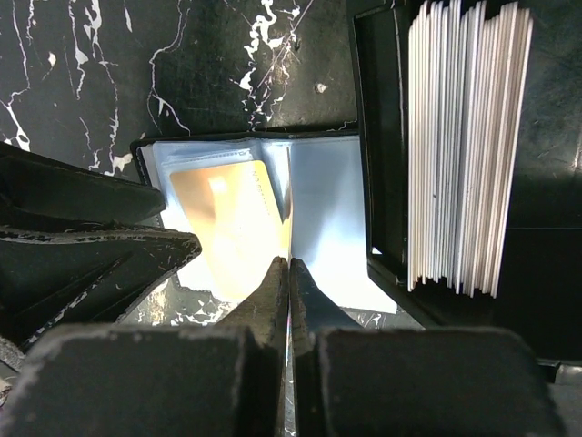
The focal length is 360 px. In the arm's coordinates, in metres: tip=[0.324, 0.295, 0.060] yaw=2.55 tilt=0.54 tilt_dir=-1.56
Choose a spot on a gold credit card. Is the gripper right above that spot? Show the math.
Gold credit card: pixel (229, 205)
Going straight down, the gripper lands at: (315, 230)
Gap right in the picture ≈ -0.044 m
Gap up in the picture ≈ 0.011 m
Picture right, in the arm's axes = (cos(yaw), sin(yaw)) = (cos(2.55), sin(2.55)) = (-0.830, 0.558)
Picture up, in the arm's axes = (-sin(yaw), cos(yaw)) = (-0.558, -0.830)
Move = gap right × picture right + gap up × picture up = -0.044 × (-0.830, 0.558) + 0.011 × (-0.558, -0.830) = (0.030, -0.034) m
Target = tip + move = (0.324, 0.295) + (0.030, -0.034) = (0.354, 0.261) m
Distance to move = √(0.030² + (-0.034)²) = 0.045 m
Lined up (within 0.02 m)? 0.045 ≥ 0.02, so no
